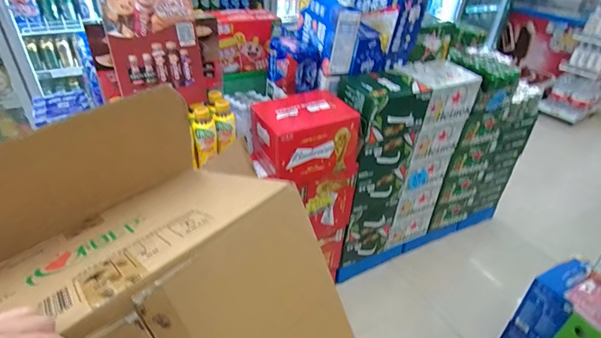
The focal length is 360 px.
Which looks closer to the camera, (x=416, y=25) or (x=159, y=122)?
(x=159, y=122)

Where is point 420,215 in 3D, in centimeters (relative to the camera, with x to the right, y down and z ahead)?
(58.1, 22.6, 174.4)

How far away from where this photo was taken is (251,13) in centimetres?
144.2

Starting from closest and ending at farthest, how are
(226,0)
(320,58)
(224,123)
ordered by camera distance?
1. (224,123)
2. (320,58)
3. (226,0)

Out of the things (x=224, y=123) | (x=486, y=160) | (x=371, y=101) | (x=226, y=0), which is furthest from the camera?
(x=226, y=0)

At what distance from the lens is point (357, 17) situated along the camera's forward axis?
121.2 centimetres

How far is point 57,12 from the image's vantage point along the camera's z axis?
1.896 m

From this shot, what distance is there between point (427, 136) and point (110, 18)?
1146mm

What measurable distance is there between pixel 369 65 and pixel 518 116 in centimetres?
83.3

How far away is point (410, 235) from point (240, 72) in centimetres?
112.9

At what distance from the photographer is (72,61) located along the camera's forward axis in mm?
2012

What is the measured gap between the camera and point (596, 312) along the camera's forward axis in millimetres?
936

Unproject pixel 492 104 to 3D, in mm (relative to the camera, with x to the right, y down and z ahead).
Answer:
(806, -269, 1506)

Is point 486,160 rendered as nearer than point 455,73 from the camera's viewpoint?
No

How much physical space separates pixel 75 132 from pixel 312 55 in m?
0.968

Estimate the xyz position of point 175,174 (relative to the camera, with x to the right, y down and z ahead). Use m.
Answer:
(-0.226, 0.009, 0.647)

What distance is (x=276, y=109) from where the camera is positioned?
1.175 meters

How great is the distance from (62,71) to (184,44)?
4.947 feet

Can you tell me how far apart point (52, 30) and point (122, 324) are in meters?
2.152

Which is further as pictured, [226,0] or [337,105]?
[226,0]

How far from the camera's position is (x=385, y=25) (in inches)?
51.14

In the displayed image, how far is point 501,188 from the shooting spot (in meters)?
1.935

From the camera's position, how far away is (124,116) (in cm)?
48.4
